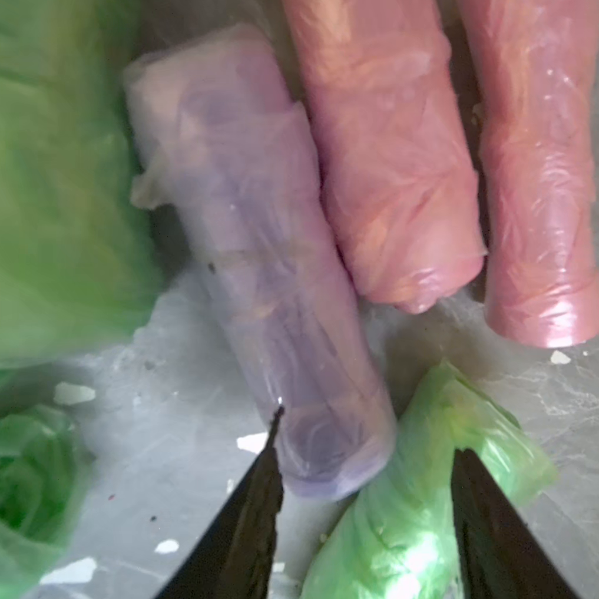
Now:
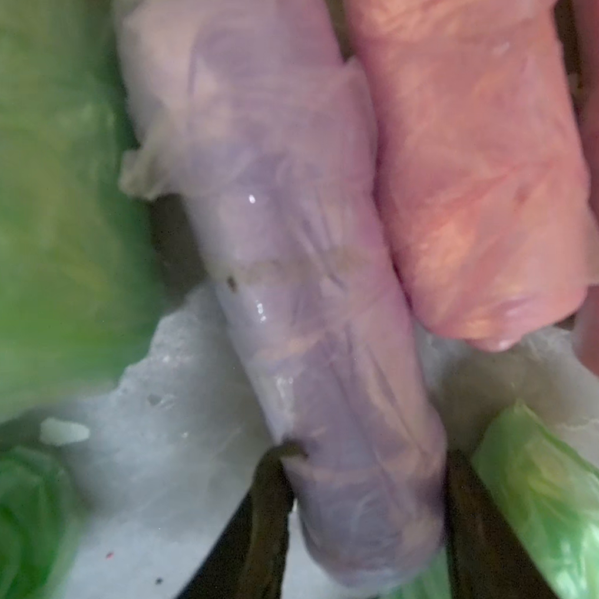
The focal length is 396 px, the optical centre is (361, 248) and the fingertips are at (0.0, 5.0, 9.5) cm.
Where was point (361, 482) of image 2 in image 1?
[312, 415]
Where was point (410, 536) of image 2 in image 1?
[352, 457]
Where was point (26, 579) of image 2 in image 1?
[46, 510]
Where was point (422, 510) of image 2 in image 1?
[362, 437]
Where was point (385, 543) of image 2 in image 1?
[332, 461]
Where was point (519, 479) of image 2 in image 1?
[438, 413]
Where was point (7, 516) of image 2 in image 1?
[30, 461]
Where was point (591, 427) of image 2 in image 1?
[506, 381]
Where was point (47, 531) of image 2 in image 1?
[61, 475]
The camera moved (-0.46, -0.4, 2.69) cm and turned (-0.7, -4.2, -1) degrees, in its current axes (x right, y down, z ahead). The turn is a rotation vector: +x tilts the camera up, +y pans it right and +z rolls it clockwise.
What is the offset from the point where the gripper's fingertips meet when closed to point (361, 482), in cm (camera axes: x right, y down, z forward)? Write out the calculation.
In image 1: (312, 415)
Lens distortion: small
With the camera's turn undone = (312, 415) rotated by (0.7, 4.2, 1) degrees = (339, 408)
Disparity in y = 408 − 482 = -74 px
Pixels from centre = 408 − 248 = 160 px
Depth = (focal length × move down − pixels from centre × move ahead) / disparity = (396 × (-0.4) − 160 × 2.69) / (-74) = (-158.4 − 430.4) / (-74) = -588.8 / (-74) = 8.0 cm
Right of the camera ≈ 0.0 cm
Down from the camera ≈ 4.4 cm
From the fingertips = (right, down, depth) − fingertips = (0.0, 4.4, 8.0) − (0.0, 5.0, 9.5) = (0.0, -0.6, -1.5) cm
Between the fingers? maybe
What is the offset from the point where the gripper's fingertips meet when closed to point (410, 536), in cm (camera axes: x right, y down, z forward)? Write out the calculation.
In image 1: (352, 457)
Lens distortion: small
With the camera's turn undone = (352, 457) rotated by (0.7, 4.2, 1) degrees = (377, 451)
Disparity in y = 451 − 536 = -85 px
Pixels from centre = 451 − 248 = 203 px
Depth = (focal length × move down − pixels from centre × move ahead) / disparity = (396 × (-0.4) − 203 × 2.69) / (-85) = (-158.4 − 546.07) / (-85) = -704.47 / (-85) = 8.3 cm
Right of the camera ≈ 1.0 cm
Down from the camera ≈ 5.6 cm
From the fingertips = (right, down, depth) − fingertips = (1.0, 5.6, 8.3) − (0.0, 5.0, 9.5) = (1.0, 0.6, -1.2) cm
Between the fingers? yes
